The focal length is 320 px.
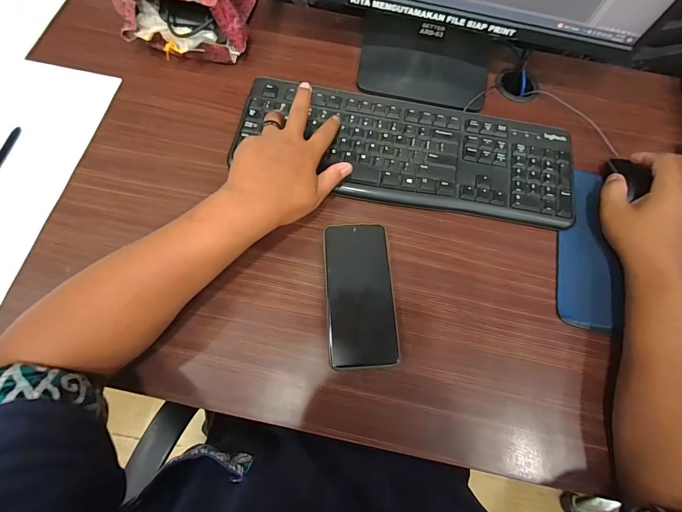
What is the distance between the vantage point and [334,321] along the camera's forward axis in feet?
1.167

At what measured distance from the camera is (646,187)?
1.225 feet

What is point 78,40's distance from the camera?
474mm

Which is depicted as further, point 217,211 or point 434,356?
point 434,356

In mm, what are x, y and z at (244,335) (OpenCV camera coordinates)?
(-108, 88, 359)

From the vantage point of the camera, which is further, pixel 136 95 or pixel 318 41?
pixel 318 41

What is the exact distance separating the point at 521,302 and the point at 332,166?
0.891 ft

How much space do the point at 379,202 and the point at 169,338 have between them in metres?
0.292

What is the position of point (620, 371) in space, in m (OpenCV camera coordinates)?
(0.303, 0.126, 0.351)

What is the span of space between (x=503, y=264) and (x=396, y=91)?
28.8cm

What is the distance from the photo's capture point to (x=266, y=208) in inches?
12.52

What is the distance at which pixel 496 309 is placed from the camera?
37.7cm

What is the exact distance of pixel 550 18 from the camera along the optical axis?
1.303 ft

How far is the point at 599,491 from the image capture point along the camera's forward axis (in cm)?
31.8

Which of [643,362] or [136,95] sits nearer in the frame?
[643,362]

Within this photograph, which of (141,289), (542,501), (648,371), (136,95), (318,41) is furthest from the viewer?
(542,501)

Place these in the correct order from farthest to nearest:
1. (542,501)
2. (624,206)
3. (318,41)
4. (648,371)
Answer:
(542,501) → (318,41) → (624,206) → (648,371)

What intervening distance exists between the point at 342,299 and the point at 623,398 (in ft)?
1.023

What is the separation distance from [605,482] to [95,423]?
0.470m

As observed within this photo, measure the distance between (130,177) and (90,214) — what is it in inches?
2.53

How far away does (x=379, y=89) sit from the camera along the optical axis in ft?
1.556

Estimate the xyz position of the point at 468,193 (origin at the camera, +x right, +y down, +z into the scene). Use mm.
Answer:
(160, -79, 406)

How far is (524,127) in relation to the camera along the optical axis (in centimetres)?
44.0
